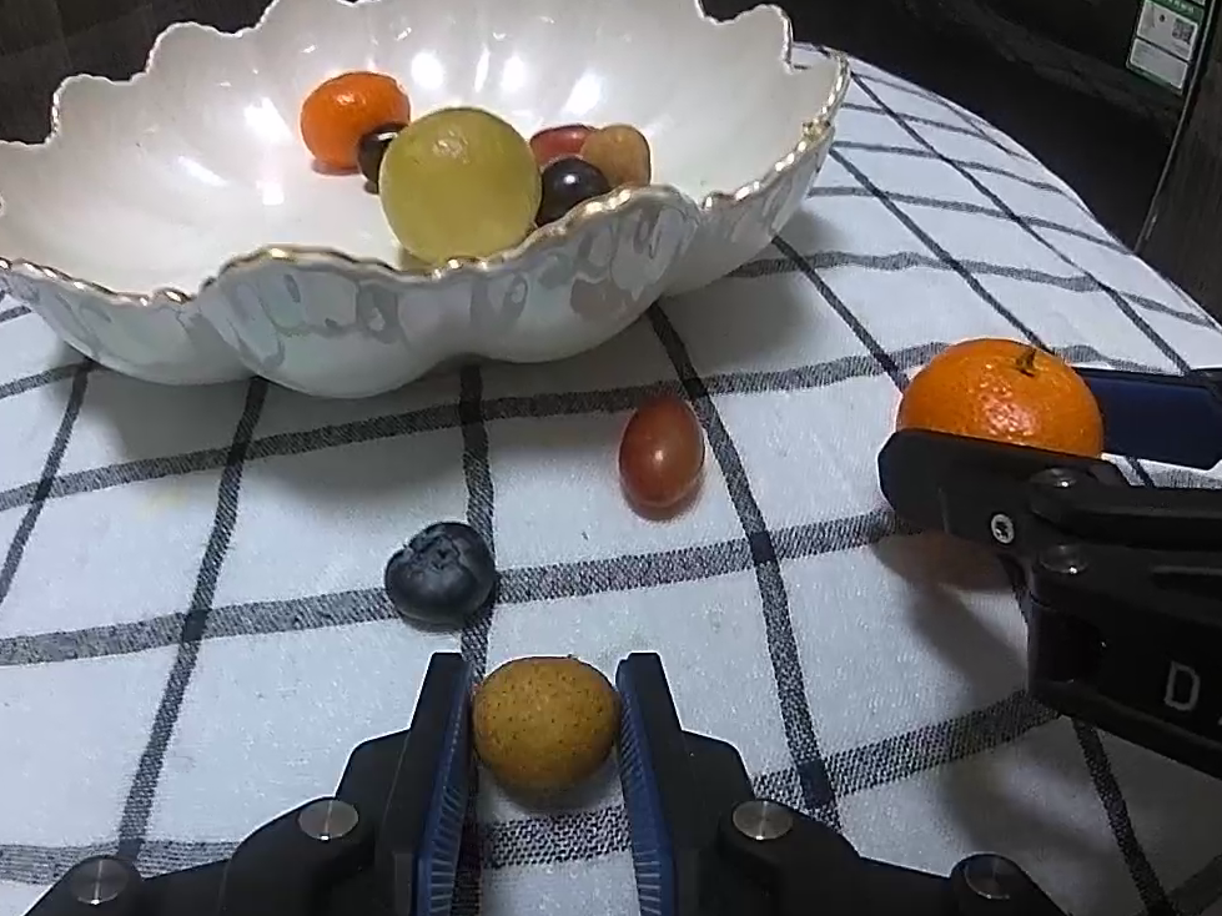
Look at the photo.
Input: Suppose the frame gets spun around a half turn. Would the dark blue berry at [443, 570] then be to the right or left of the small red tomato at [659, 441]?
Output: Right
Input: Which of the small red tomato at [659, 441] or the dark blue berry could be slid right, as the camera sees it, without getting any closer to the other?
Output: The small red tomato
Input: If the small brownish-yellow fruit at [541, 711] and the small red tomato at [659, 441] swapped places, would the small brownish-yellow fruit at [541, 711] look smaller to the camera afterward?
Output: Yes
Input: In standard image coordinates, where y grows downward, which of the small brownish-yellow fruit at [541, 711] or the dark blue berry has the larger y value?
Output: The small brownish-yellow fruit
